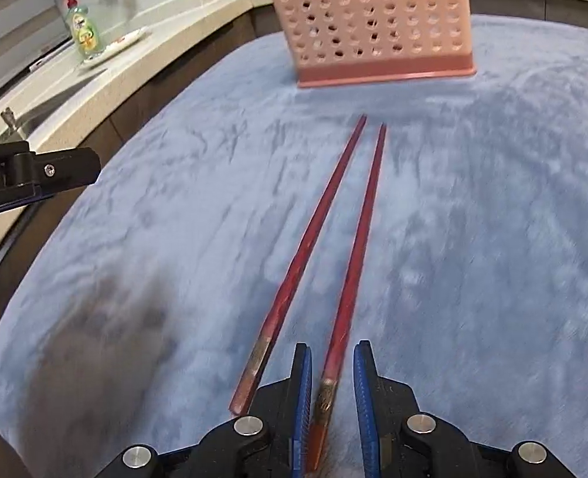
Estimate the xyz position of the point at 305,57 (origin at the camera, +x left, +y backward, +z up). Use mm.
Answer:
(-8, -340, 187)

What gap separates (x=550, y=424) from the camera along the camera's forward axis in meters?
0.101

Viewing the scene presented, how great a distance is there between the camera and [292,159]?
0.886 feet

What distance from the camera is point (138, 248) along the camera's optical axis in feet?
0.839

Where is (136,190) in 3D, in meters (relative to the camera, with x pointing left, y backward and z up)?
(0.149, -0.320, 0.047)

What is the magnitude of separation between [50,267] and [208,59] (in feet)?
1.725

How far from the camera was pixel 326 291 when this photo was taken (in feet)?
0.589

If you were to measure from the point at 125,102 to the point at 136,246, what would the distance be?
343 mm

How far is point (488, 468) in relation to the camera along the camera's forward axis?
6.0cm

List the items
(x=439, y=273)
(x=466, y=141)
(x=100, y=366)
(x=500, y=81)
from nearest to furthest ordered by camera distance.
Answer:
1. (x=439, y=273)
2. (x=100, y=366)
3. (x=466, y=141)
4. (x=500, y=81)

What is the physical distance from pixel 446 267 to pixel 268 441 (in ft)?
0.421

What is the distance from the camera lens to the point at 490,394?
12.0 cm

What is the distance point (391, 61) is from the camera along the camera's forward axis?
0.307m

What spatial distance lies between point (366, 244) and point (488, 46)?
13.00 inches

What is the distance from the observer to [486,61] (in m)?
0.308

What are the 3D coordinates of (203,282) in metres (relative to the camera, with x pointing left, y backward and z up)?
(0.054, -0.211, -0.025)

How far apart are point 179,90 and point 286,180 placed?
0.454 meters

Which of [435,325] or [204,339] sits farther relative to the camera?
[204,339]

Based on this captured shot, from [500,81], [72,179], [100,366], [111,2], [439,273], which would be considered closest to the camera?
[72,179]

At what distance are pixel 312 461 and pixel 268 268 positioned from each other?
0.108m

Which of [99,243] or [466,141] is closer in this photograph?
[466,141]

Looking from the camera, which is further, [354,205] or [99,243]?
[99,243]

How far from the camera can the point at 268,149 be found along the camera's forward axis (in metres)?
0.290
